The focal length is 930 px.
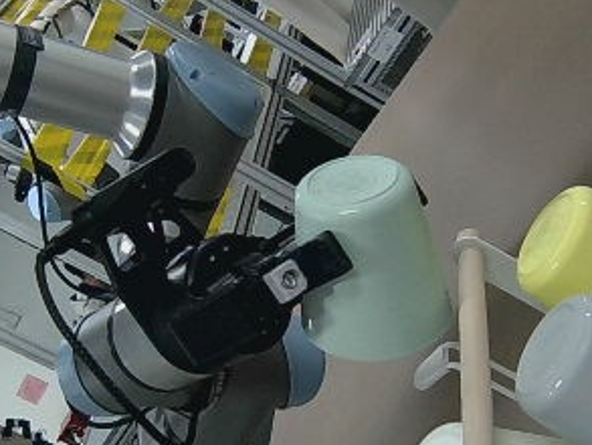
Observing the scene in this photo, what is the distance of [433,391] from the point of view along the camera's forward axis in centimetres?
86.5

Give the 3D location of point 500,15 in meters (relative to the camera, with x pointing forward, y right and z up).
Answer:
(1.279, 0.270, 0.273)

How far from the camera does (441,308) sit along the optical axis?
0.577 m

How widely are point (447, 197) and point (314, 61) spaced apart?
1217 mm

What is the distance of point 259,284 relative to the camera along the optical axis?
531 mm

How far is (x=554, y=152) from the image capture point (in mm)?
894

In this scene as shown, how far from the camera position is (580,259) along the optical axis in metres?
0.423

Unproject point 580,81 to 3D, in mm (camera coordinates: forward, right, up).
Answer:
(927, 275, 134)

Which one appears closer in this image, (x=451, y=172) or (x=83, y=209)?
(x=83, y=209)

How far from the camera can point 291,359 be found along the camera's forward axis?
770mm

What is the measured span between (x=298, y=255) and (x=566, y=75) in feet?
1.765

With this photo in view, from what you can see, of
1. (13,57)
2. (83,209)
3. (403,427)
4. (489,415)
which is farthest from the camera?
(403,427)

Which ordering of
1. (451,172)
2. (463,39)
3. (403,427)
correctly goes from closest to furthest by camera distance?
(403,427) → (451,172) → (463,39)

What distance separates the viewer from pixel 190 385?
673 mm

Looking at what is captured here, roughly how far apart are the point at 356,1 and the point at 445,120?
1.487 meters

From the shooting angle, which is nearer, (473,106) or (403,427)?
(403,427)

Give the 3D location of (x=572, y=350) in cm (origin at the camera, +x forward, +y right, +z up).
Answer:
(37.3, 11.1, -5.1)

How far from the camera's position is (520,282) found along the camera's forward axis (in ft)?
1.497

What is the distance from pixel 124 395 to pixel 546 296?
33.7 cm

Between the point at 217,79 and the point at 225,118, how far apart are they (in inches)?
1.30

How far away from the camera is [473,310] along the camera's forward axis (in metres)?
0.452

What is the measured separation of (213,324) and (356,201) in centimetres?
11.3
